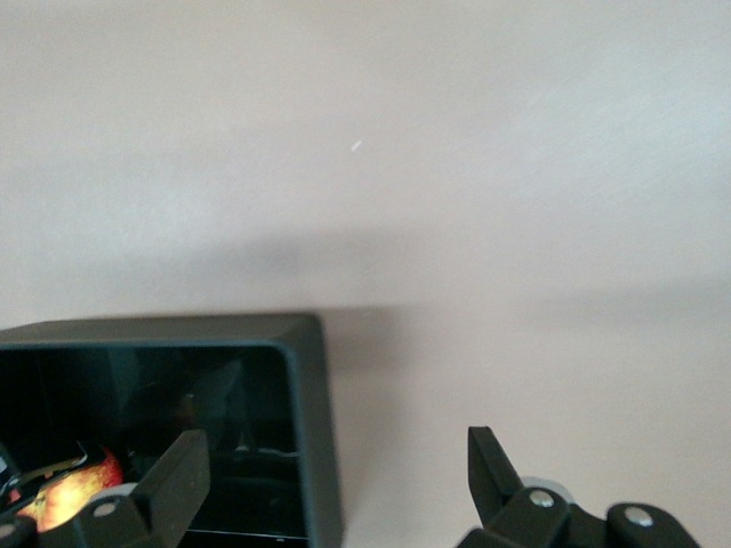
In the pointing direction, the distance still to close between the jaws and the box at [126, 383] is 23.7cm.
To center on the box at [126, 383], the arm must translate left.
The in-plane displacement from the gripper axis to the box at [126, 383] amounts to 21.0cm to the left and 6.7cm down.
